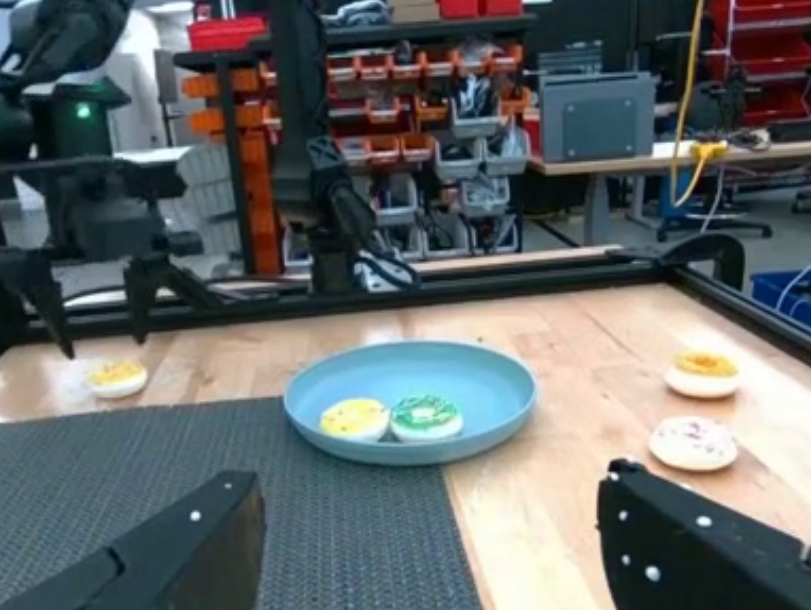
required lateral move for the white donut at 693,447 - Right.
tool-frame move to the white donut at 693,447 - Right: 7 in; down: 5 in; forward: 11 in.
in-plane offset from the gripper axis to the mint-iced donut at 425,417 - Right: 1 in; down: 5 in.
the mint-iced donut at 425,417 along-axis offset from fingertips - 13 in.
